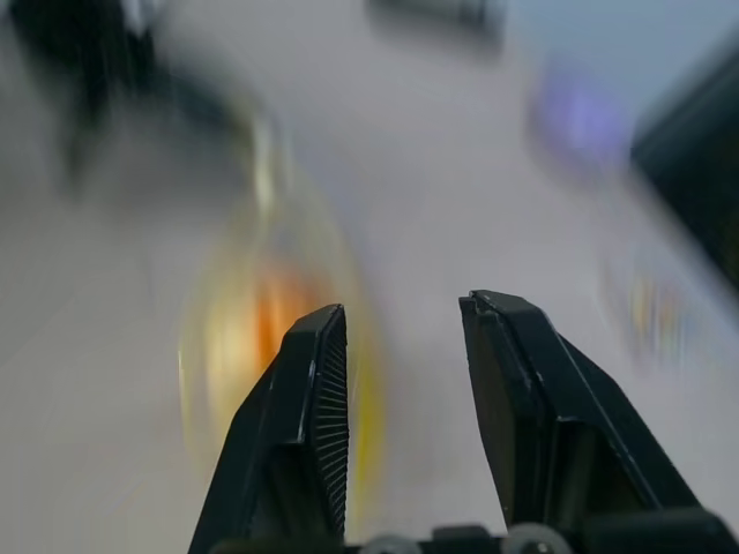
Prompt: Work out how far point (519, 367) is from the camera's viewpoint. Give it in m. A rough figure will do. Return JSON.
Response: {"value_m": 0.07}

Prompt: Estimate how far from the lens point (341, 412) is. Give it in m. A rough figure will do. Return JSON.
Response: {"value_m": 0.08}

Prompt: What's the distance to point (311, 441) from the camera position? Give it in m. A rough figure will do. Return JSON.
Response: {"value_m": 0.06}

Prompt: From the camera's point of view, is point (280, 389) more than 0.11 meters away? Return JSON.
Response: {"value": false}

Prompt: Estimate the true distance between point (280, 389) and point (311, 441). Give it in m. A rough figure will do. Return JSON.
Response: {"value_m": 0.01}

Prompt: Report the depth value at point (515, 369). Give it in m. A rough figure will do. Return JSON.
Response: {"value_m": 0.07}

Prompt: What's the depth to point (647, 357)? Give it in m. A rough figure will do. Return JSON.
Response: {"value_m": 0.42}

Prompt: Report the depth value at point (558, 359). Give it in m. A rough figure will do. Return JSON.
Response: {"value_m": 0.07}

